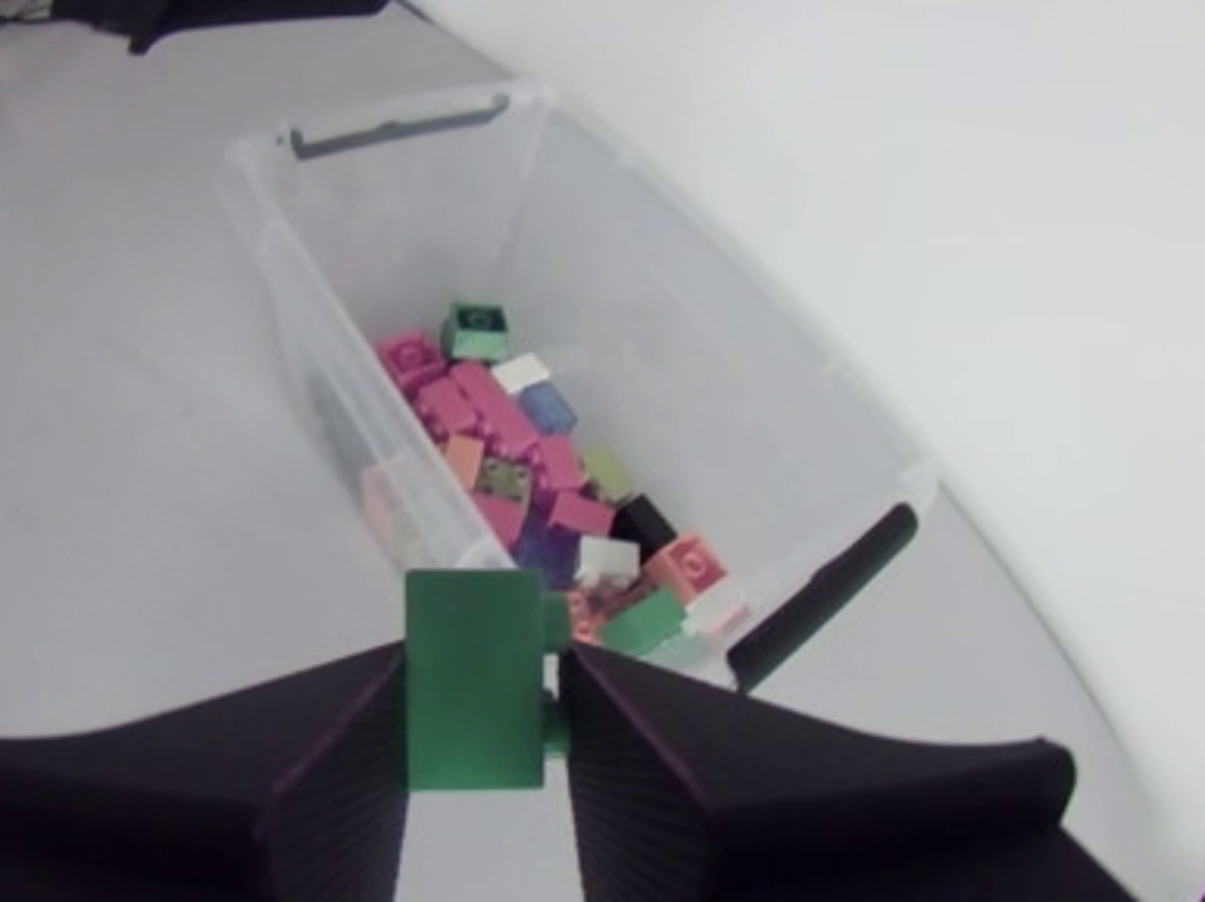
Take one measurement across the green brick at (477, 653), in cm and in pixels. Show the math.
Actual size ≈ 3.2 cm
Edge pixels: (477, 572), (477, 788)
Size in the image = 788 - 572 = 216 px
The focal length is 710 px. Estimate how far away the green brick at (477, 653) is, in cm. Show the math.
Distance from the camera = focal length · actual size / size in the image = 710 · 3.2 / 216 = 10.5 cm
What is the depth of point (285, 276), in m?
0.240
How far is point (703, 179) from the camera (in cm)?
57.1
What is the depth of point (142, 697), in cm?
30.5
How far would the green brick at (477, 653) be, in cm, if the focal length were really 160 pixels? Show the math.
Distance from the camera = focal length · actual size / size in the image = 160 · 3.2 / 216 = 2.4 cm
